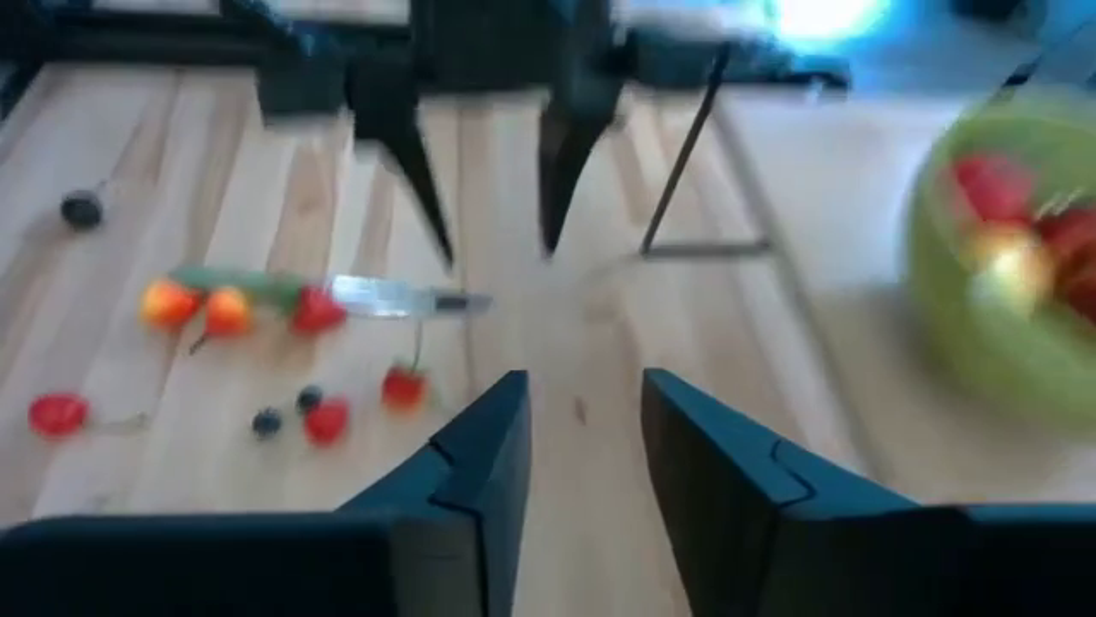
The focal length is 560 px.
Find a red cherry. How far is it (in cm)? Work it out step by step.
Location: (59, 410)
Opposite edges: (58, 393), (58, 436)
Apparent span = 436 − 393 = 43 px
Actual span ≈ 2.4 cm
Depth = focal length × actual span / apparent span = 560 × 2.4 / 43 = 31.3 cm
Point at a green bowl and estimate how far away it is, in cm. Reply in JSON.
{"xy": [1018, 357], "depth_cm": 17.0}
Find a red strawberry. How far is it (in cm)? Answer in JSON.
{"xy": [995, 180], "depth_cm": 21.8}
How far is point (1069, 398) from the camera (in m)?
0.168
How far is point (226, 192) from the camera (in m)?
0.437
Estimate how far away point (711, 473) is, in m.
0.076
